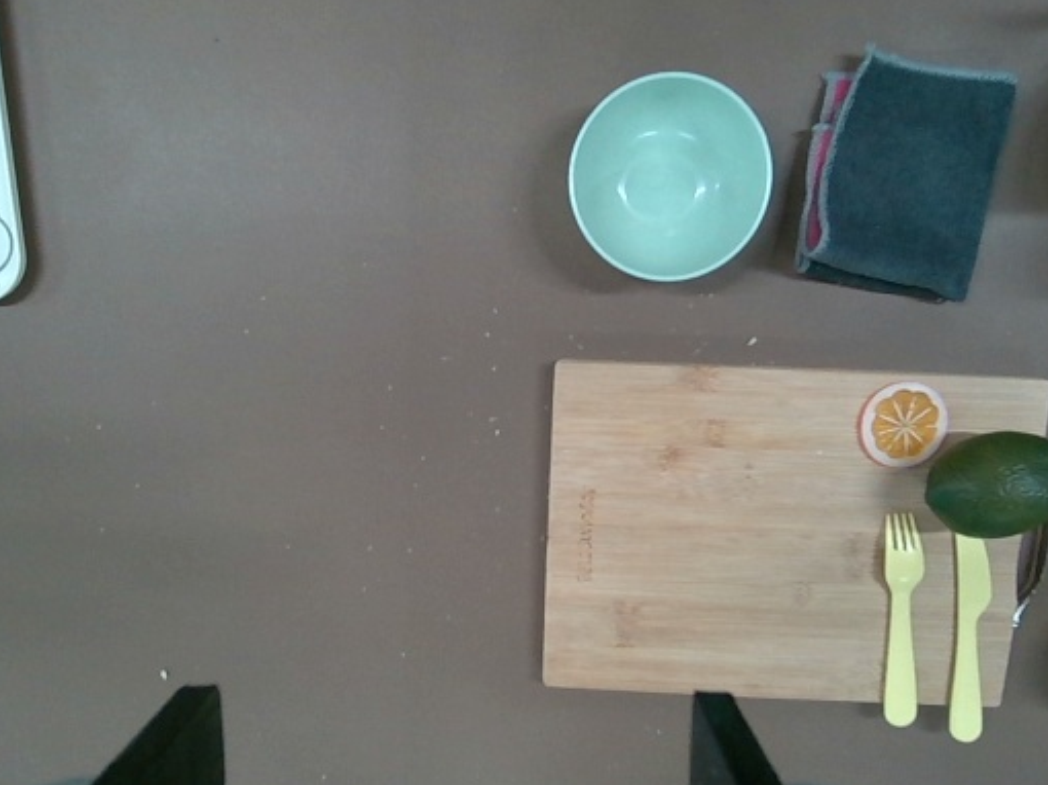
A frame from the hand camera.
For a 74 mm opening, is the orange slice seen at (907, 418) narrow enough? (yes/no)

yes

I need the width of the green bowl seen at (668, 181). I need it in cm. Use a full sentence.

The physical width of the green bowl seen at (668, 181) comes out to 11.8 cm.

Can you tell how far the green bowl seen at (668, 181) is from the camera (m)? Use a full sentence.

The green bowl seen at (668, 181) appears at a camera distance of 0.508 m.

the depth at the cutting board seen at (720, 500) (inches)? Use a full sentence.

The range from the camera to the cutting board seen at (720, 500) is 21.4 in.

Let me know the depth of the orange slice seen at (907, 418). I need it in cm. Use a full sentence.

The depth of the orange slice seen at (907, 418) is 52.2 cm.

